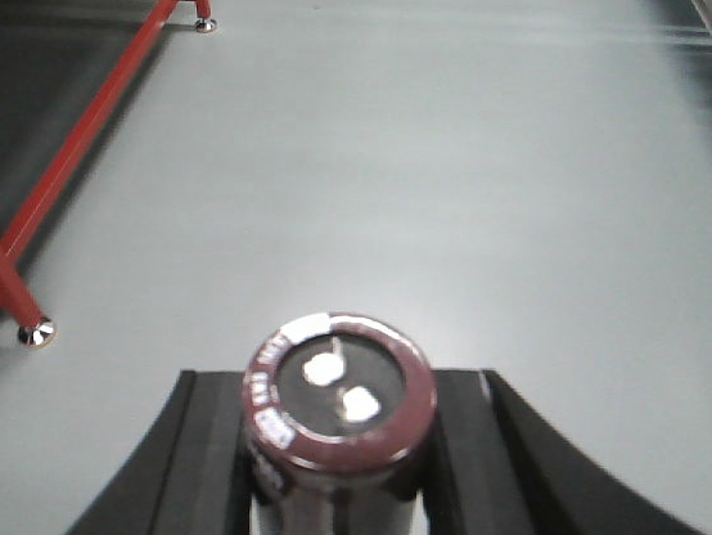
(1) what is distance of the cylindrical capacitor at (337, 426) to the camera
Reply in plain English.
Solution: Approximately 0.11m.
(2) So how far away from us is the grey floor at (440, 149) in this picture? Reply in plain English.
Solution: About 1.84m.
(3) Guess how far the point at (314, 170) is from the lens. Reply in plain English.
Solution: Looks like 1.75m.
(4) How far apart are the cylindrical capacitor at (337, 426) and the grey floor at (440, 149) in real space, point to point? Reply in plain English.
Solution: About 1.79m apart.
(5) How far apart are the point at (179, 497) and the point at (474, 64) in real space, point to point? Reply in plain English.
Solution: Roughly 2.23m.
(6) what depth is the point at (474, 64) at
Reply in plain English.
Solution: I'd say 2.16m.
(7) The point at (494, 378) to the point at (314, 170), how far? Reply in plain English.
Solution: Roughly 1.66m in a straight line.
(8) Please compute the straight-line distance between the point at (704, 506) and the point at (423, 34). Reply in plain English.
Solution: Estimated: 1.72m.
